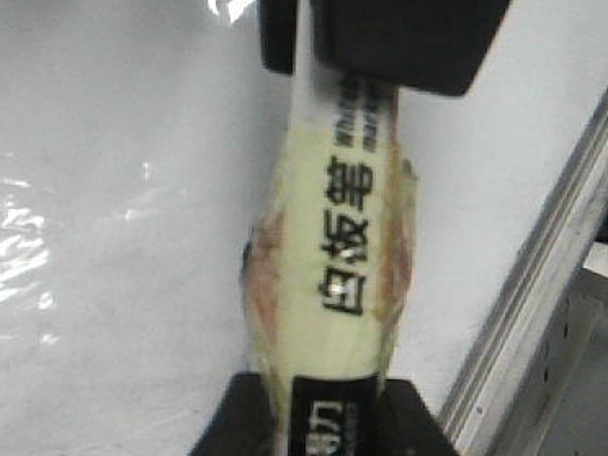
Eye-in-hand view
1. Say which is more distant from the camera: the spot at pixel [95, 242] or the spot at pixel [572, 8].
A. the spot at pixel [95, 242] B. the spot at pixel [572, 8]
B
2. Of the two, the spot at pixel [273, 126] and the spot at pixel [402, 77], which one is farther back?
A. the spot at pixel [402, 77] B. the spot at pixel [273, 126]
B
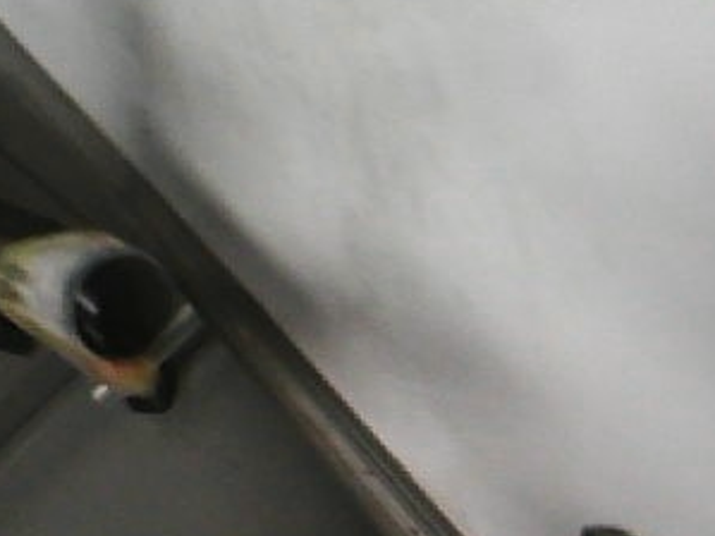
3. Say which is more distant from the camera: the spot at pixel [445, 415] or the spot at pixel [5, 314].
A. the spot at pixel [5, 314] B. the spot at pixel [445, 415]
B
4. Of the two, the spot at pixel [699, 295] and the spot at pixel [92, 458], which one is farther back?
A. the spot at pixel [92, 458] B. the spot at pixel [699, 295]
A
